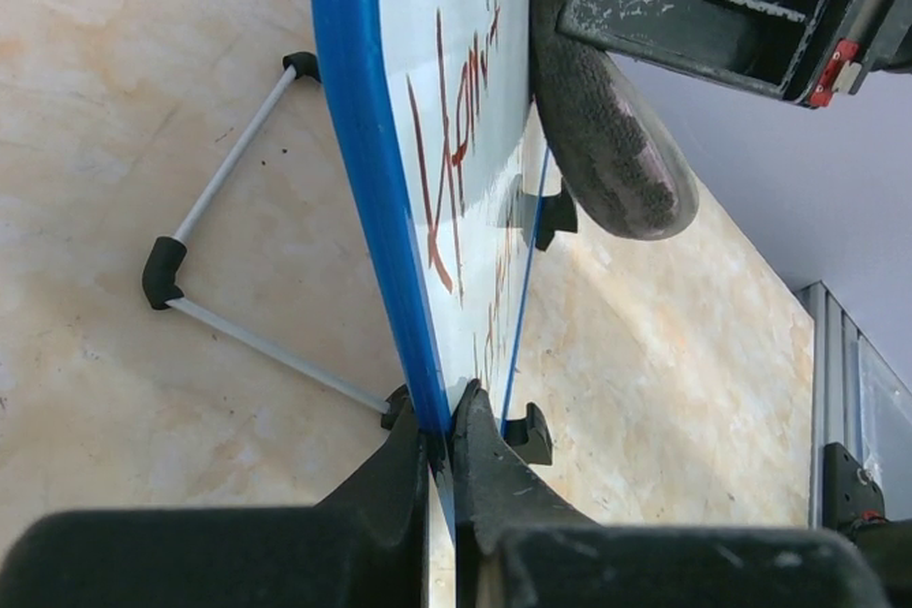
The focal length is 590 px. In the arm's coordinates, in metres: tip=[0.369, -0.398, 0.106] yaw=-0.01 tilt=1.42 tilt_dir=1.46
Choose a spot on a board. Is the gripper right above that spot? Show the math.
Board: pixel (421, 58)
Going straight down, the gripper lands at: (445, 404)
Gap right in the image ≈ -0.050 m
Gap up in the image ≈ 0.015 m
Image right, in the arm's axes = (cos(yaw), sin(yaw)) = (cos(-0.01), sin(-0.01)) = (1.000, -0.010)
Image up, in the arm's axes = (-sin(yaw), cos(yaw)) = (0.010, 1.000)
Move = gap right * image right + gap up * image up = -0.050 * (1.000, -0.010) + 0.015 * (0.010, 1.000) = (-0.050, 0.015) m
Target = tip + move = (0.369, -0.398) + (-0.050, 0.015) = (0.319, -0.383) m
Length of the move = sqrt((-0.050)^2 + 0.015^2) = 0.052 m
Lined up (within 0.02 m)? 0.052 >= 0.02, so no
